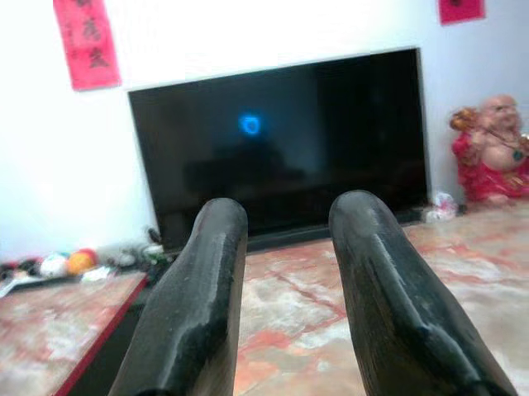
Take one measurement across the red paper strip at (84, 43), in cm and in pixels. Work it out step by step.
Real size ≈ 18.6 cm
Endpoints: (63, 48), (112, 37)
Apparent size = sqrt((112 - 63)^2 + (48 - 37)^2) = 50 px
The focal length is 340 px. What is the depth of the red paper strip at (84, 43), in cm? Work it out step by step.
Distance = focal length * real size / apparent size = 340 * 18.6 / 50 = 126.5 cm
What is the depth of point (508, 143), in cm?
125.3
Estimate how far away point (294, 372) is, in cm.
40.9
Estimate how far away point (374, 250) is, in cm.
7.2
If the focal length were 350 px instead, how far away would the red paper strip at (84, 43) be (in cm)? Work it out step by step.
Distance = focal length * real size / apparent size = 350 * 18.6 / 50 = 130.2 cm
